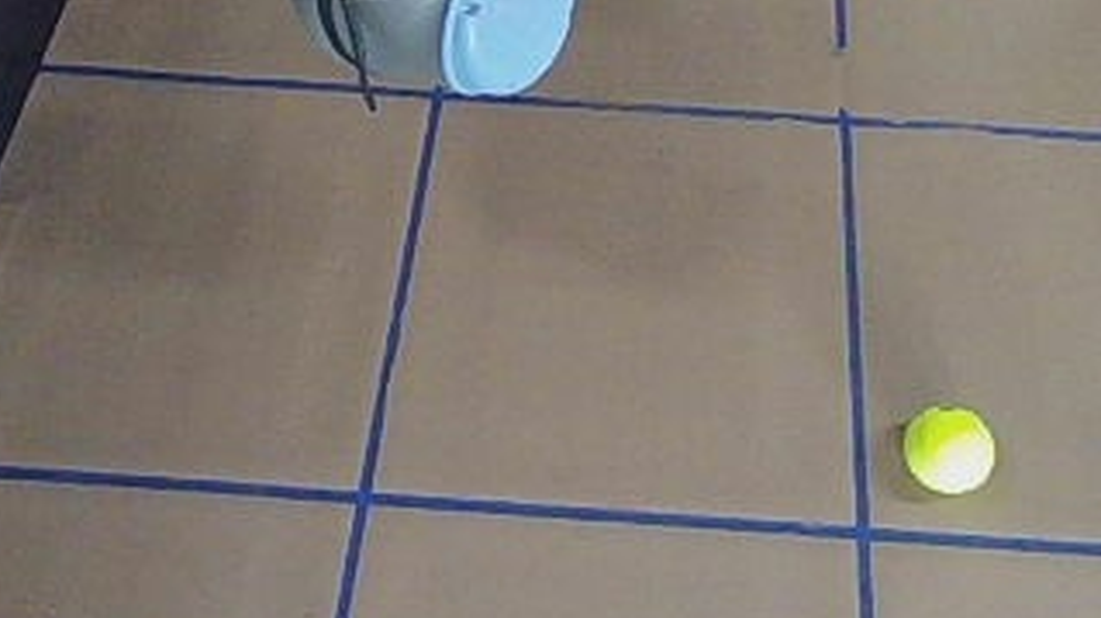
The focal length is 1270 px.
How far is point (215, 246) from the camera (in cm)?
115.7
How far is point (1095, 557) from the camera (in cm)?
99.6
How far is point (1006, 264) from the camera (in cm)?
114.6
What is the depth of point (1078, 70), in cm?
127.5
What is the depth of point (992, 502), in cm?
102.1
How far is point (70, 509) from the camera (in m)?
1.016
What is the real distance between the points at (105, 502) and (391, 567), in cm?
24.0
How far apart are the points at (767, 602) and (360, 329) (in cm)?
40.9
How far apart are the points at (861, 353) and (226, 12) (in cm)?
72.2
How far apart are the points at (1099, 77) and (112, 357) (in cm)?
96.4
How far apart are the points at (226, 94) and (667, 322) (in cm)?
49.6
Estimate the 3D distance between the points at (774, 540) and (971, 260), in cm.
32.0
